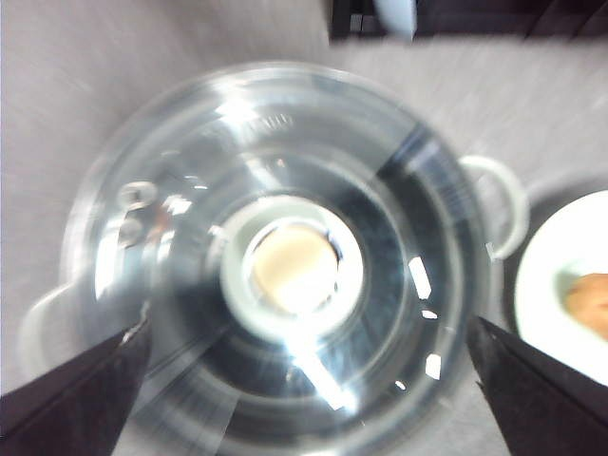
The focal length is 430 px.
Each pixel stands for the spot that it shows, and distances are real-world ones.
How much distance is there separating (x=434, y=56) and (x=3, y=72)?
1.324 feet

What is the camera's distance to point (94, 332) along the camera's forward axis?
0.795 ft

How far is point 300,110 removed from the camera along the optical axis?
278 mm

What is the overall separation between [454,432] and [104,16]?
494 millimetres

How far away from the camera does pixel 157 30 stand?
15.96 inches

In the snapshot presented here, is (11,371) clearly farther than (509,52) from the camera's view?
No

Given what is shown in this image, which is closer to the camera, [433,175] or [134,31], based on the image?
[433,175]

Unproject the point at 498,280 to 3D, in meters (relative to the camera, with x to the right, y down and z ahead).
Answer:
(0.168, 0.049, 0.400)

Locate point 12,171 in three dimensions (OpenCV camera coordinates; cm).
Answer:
(-27.0, -5.0, 38.6)

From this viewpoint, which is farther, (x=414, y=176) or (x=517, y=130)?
(x=517, y=130)

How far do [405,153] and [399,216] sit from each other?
7.0cm

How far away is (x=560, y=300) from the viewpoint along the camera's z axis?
1.313 feet

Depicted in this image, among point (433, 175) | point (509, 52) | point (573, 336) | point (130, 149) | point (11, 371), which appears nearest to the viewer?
point (130, 149)

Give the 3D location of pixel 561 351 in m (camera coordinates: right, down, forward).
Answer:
(0.223, 0.113, 0.395)

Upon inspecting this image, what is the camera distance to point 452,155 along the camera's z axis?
0.877ft

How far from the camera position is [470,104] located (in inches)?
16.55

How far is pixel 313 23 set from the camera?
1.367 feet

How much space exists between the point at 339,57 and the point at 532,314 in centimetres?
30.1

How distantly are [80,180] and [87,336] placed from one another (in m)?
0.198

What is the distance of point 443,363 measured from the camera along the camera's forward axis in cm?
26.2

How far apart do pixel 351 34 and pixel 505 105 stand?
165 millimetres

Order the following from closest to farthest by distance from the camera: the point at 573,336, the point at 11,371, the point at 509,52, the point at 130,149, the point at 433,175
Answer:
the point at 130,149 → the point at 433,175 → the point at 11,371 → the point at 573,336 → the point at 509,52

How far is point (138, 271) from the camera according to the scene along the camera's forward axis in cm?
27.2
